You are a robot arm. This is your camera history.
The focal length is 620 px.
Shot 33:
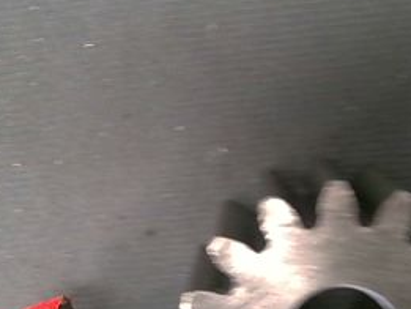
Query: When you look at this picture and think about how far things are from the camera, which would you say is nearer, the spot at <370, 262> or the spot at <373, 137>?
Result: In the depth comparison of the spot at <370, 262> and the spot at <373, 137>, the closer one is the spot at <370, 262>.
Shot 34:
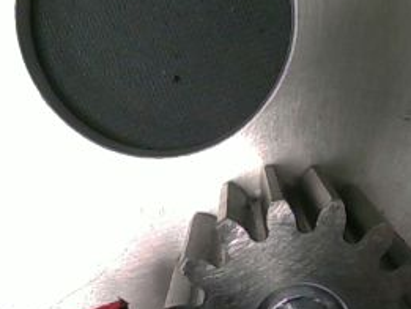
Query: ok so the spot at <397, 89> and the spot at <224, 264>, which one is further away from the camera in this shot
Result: Between the spot at <397, 89> and the spot at <224, 264>, the more distant from the lens is the spot at <397, 89>.
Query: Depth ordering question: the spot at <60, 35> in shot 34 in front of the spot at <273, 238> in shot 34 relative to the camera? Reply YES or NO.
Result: NO
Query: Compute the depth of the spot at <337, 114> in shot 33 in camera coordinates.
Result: The spot at <337, 114> in shot 33 is at a depth of 9.7 cm.
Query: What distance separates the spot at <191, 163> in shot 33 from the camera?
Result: The camera sees the spot at <191, 163> in shot 33 at a depth of 9.9 cm.
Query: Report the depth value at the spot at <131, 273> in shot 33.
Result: The scene depth at the spot at <131, 273> in shot 33 is 10.2 cm.
